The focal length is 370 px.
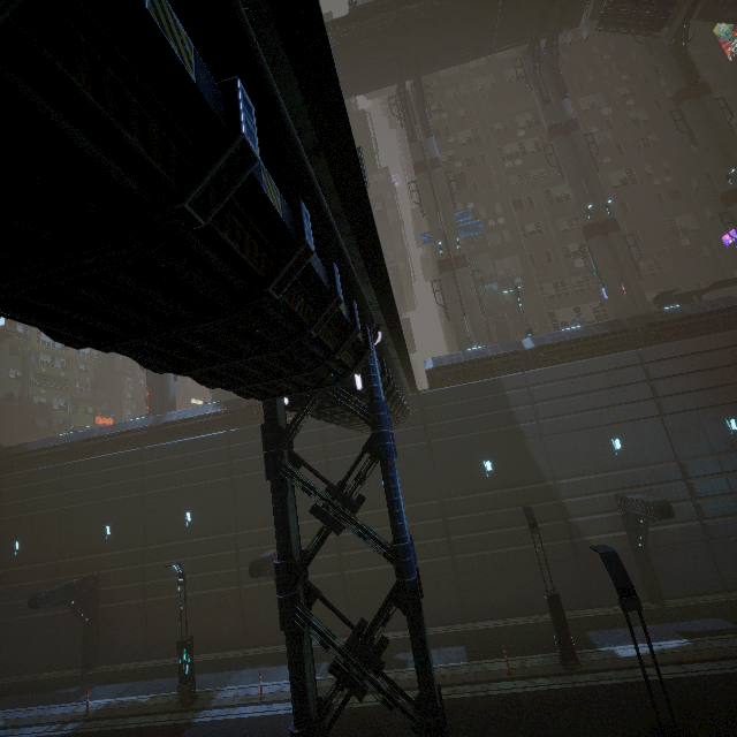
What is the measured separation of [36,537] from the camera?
23.8 metres

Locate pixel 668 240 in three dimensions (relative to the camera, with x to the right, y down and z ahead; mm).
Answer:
(25986, -11123, 31922)

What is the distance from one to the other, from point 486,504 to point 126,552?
2144cm

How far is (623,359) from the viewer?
1992cm

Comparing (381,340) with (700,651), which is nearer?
(381,340)

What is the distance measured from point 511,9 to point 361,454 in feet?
116

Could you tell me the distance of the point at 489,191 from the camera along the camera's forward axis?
35.5 metres

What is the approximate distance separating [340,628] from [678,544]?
1736 centimetres

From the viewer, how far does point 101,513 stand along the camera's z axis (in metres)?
23.1

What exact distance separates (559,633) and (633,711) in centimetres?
284

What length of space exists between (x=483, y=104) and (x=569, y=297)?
2212 centimetres

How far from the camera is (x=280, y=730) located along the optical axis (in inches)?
510

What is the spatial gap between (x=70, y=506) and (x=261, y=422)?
1361 centimetres

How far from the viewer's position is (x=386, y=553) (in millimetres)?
7609

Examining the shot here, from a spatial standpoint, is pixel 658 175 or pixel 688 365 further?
pixel 658 175

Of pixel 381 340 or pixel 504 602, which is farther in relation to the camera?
pixel 504 602

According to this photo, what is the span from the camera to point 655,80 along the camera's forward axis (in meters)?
33.9

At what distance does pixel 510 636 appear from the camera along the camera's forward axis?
1653 cm

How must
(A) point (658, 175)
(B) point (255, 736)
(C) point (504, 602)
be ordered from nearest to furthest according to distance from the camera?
1. (B) point (255, 736)
2. (C) point (504, 602)
3. (A) point (658, 175)

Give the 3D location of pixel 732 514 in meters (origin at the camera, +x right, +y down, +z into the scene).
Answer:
(17.39, 6.95, 17.58)

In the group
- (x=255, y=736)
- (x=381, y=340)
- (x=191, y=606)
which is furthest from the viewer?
(x=191, y=606)

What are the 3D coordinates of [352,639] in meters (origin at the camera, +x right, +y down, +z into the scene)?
(-0.31, 5.43, 7.38)

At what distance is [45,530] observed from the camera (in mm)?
23766
